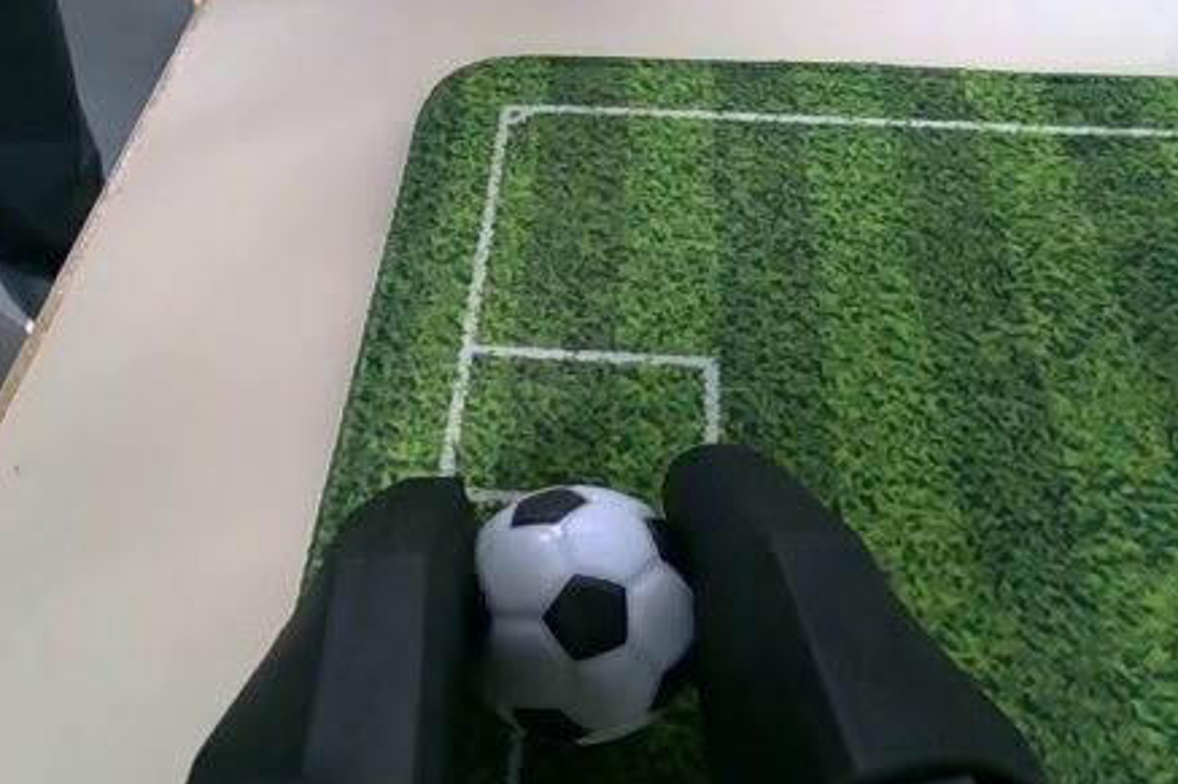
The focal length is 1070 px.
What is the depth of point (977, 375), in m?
0.125
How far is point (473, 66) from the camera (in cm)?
16.7
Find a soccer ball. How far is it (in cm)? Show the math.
Location: (589, 639)
Edges: (582, 486), (588, 742)
Size in the image = √((588 − 582)² + (742 − 486)²) = 256 px
Physical size ≈ 2.0 cm
Depth = focal length × physical size / size in the image = 1070 × 2.0 / 256 = 8.4 cm
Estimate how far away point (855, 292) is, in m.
0.134
